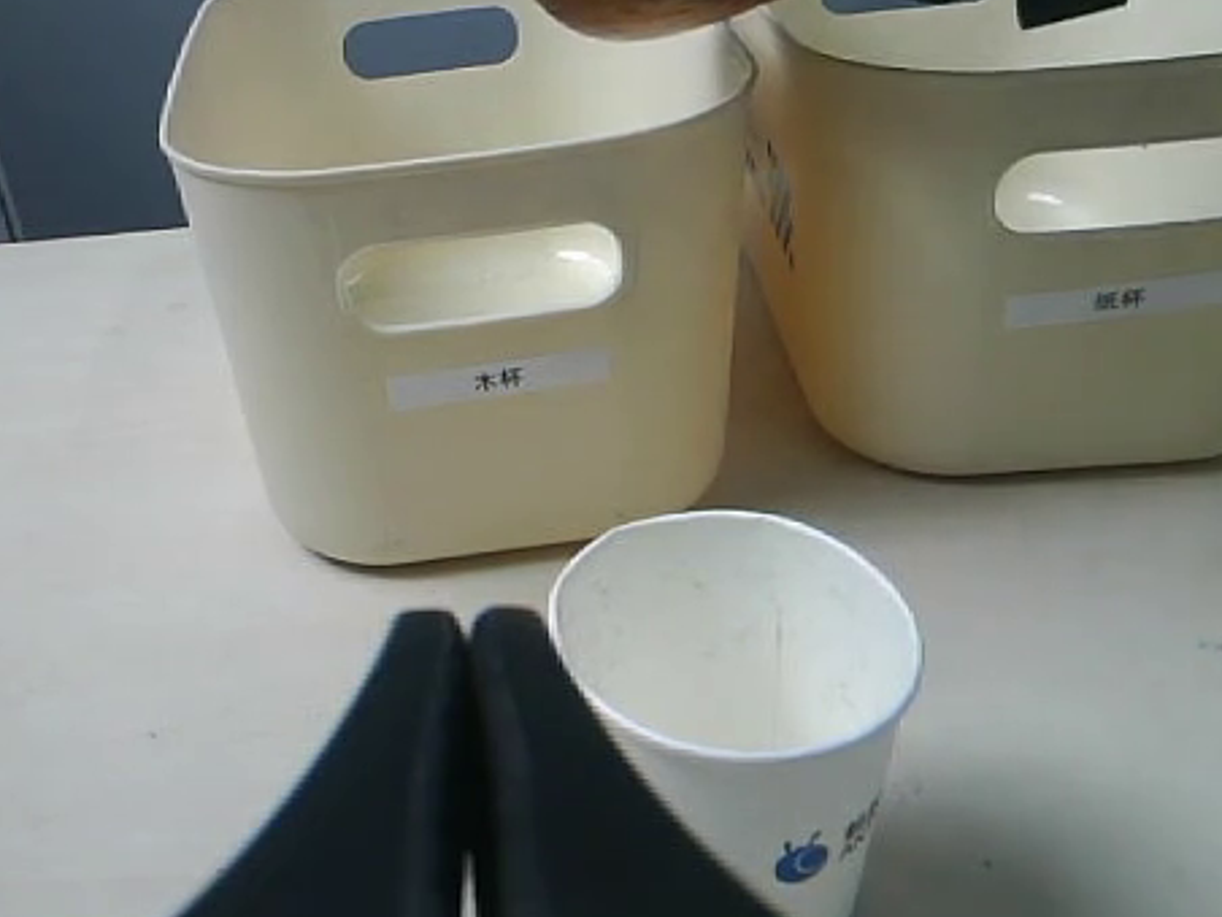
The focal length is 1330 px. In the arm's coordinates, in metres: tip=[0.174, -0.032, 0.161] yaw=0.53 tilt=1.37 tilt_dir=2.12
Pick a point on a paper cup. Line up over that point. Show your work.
Paper cup: at (739, 701)
Where the gripper would land: below the image
Offset right in the image ≈ 0.058 m
Offset up in the image ≈ 0.144 m
Image right, in the arm's axes = (cos(yaw), sin(yaw)) = (cos(0.53), sin(0.53)) = (0.863, 0.506)
Image up, in the arm's axes = (-sin(yaw), cos(yaw)) = (-0.506, 0.863)
Move = offset right × image right + offset up × image up = 0.058 × (0.863, 0.506) + 0.144 × (-0.506, 0.863) = (-0.023, 0.154) m
Target = tip + move = (0.174, -0.032) + (-0.023, 0.154) = (0.151, 0.122) m
Distance to move = √((-0.023)² + 0.154²) = 0.156 m
Lined up before the move (within 0.02 m)? 0.156 ≥ 0.02, so no
